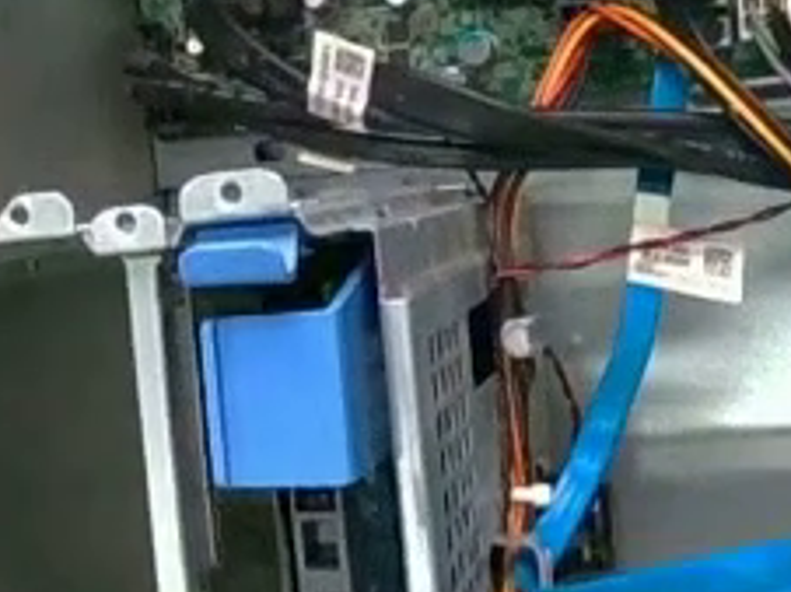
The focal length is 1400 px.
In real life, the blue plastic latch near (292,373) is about 0.040 metres long.
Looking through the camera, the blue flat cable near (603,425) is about 0.283 metres away.
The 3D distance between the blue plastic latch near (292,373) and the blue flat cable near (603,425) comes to 0.099 metres.
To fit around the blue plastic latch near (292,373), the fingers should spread 0.028 metres.
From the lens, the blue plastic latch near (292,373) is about 0.208 metres away.
